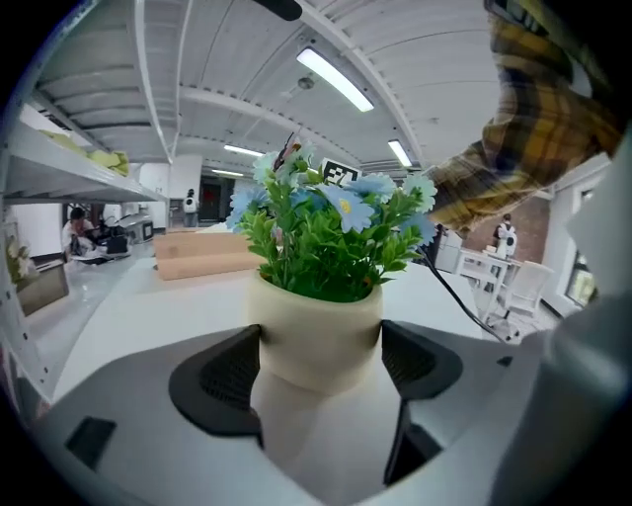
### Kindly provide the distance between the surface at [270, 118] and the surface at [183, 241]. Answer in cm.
324.7

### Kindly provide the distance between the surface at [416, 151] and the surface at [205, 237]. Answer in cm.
403.4

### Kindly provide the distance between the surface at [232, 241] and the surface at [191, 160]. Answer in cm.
586.4

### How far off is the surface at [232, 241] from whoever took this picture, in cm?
27.3

